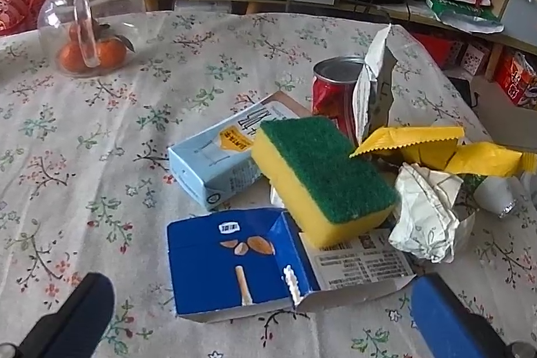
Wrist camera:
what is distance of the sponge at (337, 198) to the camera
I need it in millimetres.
194 mm
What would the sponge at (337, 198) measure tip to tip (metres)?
0.088 m
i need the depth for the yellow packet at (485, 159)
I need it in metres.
0.189 m
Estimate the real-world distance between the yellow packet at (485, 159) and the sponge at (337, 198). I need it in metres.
0.099 m
